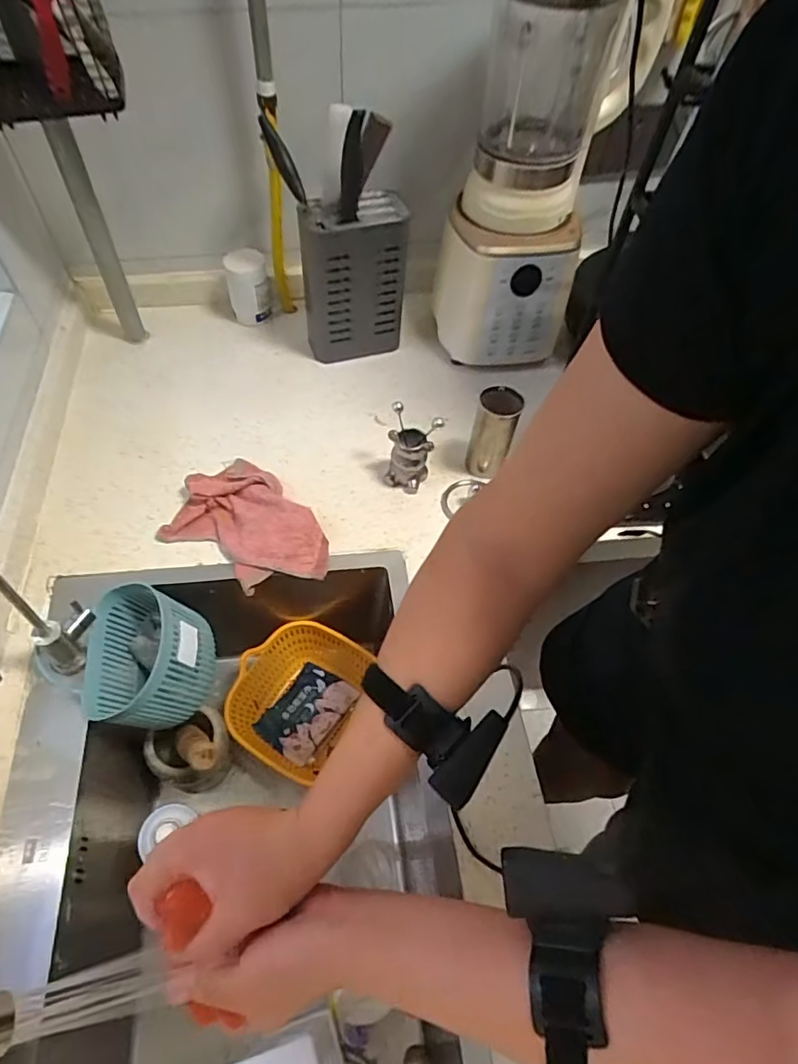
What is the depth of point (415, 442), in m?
0.71
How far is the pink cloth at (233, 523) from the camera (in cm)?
71.7
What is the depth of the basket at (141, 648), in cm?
65.9
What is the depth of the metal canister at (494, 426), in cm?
73.8
